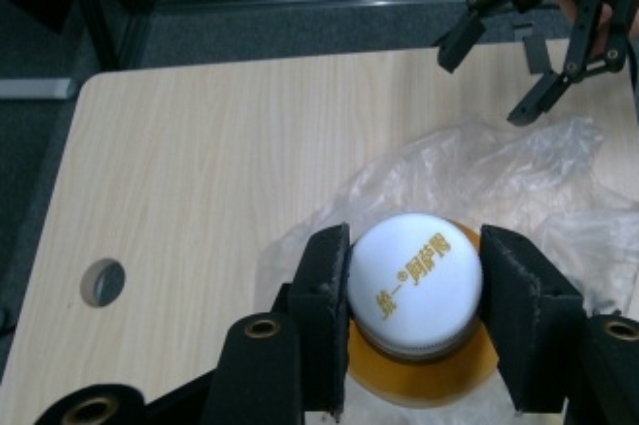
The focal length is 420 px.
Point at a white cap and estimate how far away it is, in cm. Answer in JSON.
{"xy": [414, 282], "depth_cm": 8.8}
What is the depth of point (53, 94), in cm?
132.5
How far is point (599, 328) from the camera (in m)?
0.068
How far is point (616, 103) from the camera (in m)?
0.394
